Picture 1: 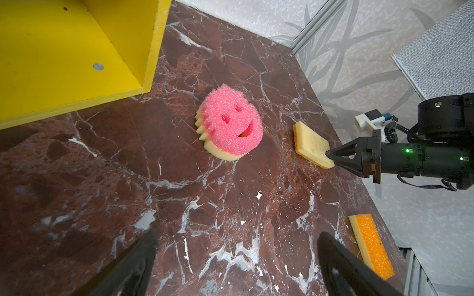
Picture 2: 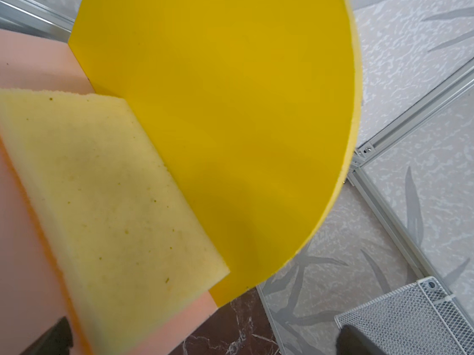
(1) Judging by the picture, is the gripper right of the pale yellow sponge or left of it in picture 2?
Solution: Right
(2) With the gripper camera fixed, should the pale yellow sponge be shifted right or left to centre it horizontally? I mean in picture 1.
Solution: Left
